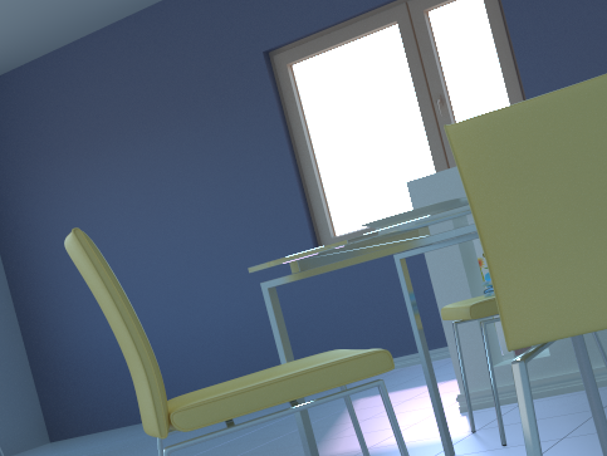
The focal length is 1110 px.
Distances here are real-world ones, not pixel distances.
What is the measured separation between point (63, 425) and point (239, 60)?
2850 millimetres

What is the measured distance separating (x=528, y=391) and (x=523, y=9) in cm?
434

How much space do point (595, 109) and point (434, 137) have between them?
4548mm

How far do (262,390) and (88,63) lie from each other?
18.9ft

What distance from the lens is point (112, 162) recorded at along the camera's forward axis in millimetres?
7278

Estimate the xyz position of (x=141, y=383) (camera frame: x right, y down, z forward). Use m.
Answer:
(-0.27, 0.26, 1.87)

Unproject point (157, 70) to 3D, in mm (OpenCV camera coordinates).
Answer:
(-895, -962, 7030)

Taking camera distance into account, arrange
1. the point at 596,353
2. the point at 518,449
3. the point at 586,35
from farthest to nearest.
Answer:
1. the point at 586,35
2. the point at 596,353
3. the point at 518,449

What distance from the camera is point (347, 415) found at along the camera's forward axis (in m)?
4.56

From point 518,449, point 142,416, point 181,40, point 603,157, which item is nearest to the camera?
point 603,157

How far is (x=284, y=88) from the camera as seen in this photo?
6610mm

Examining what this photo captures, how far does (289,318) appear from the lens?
6.67 m

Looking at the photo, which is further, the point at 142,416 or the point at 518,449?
the point at 518,449

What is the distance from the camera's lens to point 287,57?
6.59m

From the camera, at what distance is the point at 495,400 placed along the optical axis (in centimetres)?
283

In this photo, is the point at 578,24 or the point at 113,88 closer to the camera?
the point at 578,24

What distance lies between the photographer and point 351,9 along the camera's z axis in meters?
6.30

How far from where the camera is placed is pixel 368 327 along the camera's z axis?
6.39 m

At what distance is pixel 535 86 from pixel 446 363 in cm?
151

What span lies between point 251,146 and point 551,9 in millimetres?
1957

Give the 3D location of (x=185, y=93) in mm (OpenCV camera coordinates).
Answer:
(-717, -814, 6936)

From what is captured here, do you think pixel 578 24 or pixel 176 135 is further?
pixel 176 135

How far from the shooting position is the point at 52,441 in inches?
306
